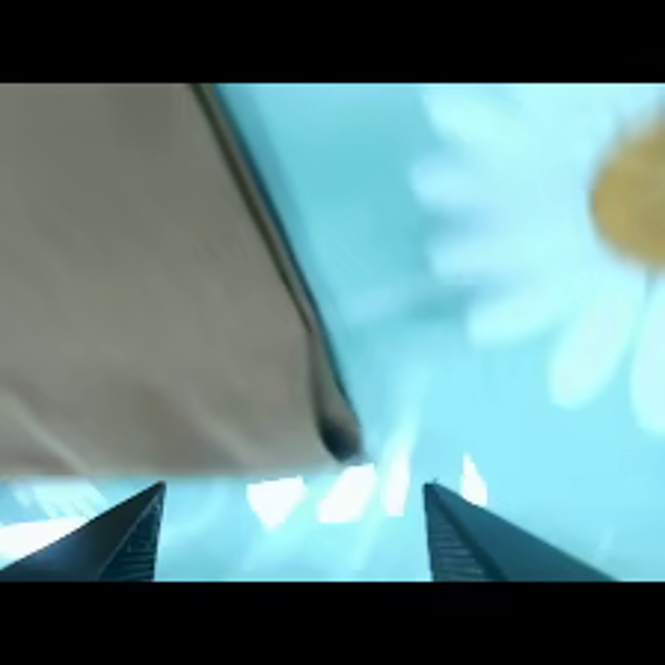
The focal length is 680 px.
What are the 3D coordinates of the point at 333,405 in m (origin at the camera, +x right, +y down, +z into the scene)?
(0.016, 0.012, 0.241)

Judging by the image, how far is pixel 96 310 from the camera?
28.0 centimetres

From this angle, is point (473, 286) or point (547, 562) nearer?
point (547, 562)

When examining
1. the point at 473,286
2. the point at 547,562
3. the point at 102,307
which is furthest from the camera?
the point at 102,307

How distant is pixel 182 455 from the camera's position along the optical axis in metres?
0.301

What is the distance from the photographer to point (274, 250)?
0.726 feet

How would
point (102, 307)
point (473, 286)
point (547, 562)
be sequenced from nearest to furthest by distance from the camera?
1. point (547, 562)
2. point (473, 286)
3. point (102, 307)

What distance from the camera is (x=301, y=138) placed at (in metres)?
0.198

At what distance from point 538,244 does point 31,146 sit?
0.183m

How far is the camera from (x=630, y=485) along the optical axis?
0.200 meters

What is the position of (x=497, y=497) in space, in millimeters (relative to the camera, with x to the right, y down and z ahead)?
(69, 42, 226)

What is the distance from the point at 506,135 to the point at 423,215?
3.1 centimetres

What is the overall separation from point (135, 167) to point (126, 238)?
0.093ft

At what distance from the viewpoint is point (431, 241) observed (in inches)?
7.58

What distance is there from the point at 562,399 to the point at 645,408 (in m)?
0.021

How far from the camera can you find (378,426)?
0.236m

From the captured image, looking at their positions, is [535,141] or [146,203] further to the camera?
[146,203]

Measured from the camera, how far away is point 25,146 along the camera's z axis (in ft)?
0.831

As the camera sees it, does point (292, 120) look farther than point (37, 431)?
No

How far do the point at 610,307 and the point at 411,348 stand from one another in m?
0.059

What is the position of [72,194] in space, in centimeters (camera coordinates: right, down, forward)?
(-8.0, -6.6, 25.4)

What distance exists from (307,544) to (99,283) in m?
0.138

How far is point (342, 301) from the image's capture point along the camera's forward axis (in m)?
0.218
